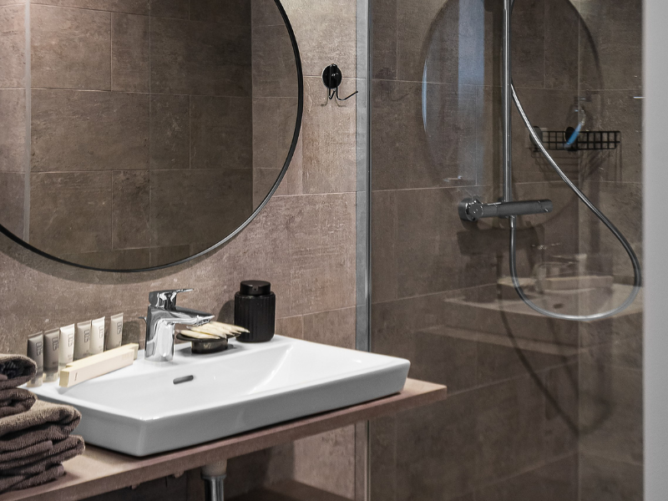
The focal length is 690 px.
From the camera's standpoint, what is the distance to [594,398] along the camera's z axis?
1.53 metres

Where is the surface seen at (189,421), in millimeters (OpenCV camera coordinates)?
(-234, 277, 1116)

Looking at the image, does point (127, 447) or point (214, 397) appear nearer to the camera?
point (127, 447)

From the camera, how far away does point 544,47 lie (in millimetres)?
1570

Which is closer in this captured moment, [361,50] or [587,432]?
[587,432]

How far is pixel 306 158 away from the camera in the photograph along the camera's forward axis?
1937mm

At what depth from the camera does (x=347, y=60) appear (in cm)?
202

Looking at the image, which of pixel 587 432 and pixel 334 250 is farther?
pixel 334 250

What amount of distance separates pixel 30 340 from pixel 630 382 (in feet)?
3.99

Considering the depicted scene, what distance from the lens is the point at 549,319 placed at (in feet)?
5.32

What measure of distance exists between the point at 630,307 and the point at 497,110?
58cm

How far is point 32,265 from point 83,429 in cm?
44

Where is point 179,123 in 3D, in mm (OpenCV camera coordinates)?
(-369, -301, 1638)

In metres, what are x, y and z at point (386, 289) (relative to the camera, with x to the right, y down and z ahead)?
(0.16, 0.12, 2.06)

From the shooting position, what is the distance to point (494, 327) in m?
1.76

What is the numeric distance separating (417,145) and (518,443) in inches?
33.1

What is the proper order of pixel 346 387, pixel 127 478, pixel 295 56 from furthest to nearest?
1. pixel 295 56
2. pixel 346 387
3. pixel 127 478

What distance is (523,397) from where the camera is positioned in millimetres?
1680

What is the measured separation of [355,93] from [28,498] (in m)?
1.44

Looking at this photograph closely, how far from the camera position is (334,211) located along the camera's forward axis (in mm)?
2021

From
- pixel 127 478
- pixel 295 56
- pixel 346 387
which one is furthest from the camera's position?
pixel 295 56

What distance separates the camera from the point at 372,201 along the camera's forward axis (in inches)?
81.9

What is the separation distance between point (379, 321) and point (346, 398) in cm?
72
